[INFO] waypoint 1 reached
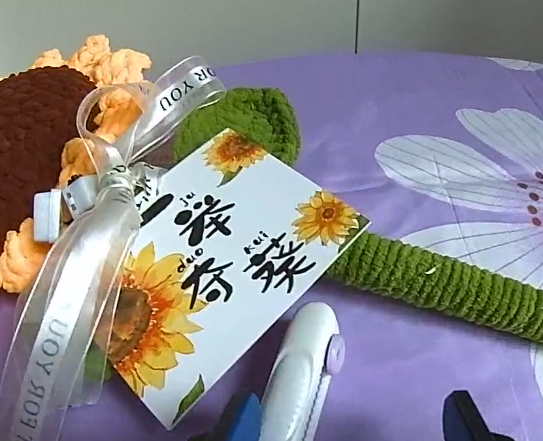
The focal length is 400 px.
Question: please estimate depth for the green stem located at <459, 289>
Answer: 5.5 inches

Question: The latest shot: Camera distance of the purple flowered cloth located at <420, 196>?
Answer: 7.9 inches

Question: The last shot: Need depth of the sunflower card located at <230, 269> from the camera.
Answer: 5.9 inches

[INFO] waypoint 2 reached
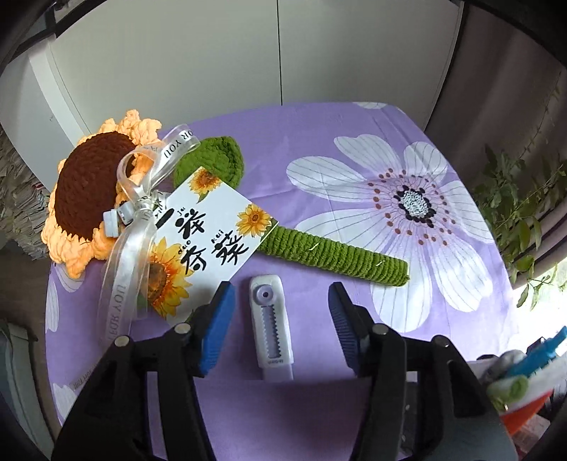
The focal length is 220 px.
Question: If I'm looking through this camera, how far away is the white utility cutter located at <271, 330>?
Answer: 5.5 inches

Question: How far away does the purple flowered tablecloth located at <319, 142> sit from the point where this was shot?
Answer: 9.6 inches

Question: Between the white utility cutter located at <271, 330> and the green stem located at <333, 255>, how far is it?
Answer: 2.7 inches

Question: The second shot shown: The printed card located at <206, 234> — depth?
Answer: 6.0 inches

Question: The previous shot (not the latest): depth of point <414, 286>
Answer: 5.7 inches

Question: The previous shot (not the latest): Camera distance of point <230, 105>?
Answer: 9.0 inches

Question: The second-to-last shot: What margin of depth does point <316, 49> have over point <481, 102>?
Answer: 10.3 inches

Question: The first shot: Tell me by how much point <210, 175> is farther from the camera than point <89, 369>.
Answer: 1.8 inches

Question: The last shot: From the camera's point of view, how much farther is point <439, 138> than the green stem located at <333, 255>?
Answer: 18.1 inches

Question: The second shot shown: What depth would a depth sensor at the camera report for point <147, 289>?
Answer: 5.2 inches

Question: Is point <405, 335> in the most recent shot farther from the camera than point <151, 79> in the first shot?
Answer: no

